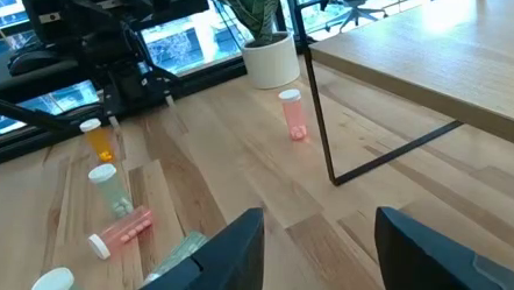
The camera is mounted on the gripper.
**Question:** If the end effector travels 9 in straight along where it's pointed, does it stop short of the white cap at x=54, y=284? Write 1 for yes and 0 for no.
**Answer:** 0

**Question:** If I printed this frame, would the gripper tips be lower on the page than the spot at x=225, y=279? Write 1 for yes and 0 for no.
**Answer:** 0.

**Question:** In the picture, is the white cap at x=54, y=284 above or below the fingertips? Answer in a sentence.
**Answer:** In the picture, the white cap at x=54, y=284 is below the fingertips.

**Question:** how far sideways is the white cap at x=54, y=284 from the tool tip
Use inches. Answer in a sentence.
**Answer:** To line the gripper up with the white cap at x=54, y=284, it needs to move 7.0 in left.

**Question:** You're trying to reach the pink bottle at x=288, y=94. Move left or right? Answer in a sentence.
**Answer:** Aligning the TCP with the pink bottle at x=288, y=94 requires a shift to the left.

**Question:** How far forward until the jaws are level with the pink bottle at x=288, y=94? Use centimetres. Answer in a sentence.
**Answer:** Counting only the direction the gripper points, the pink bottle at x=288, y=94 is ahead of the jaw tips by 38.4 cm.

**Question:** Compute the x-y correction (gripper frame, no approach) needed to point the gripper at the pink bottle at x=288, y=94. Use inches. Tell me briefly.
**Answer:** It's 0.5 in left and 1.4 in down.

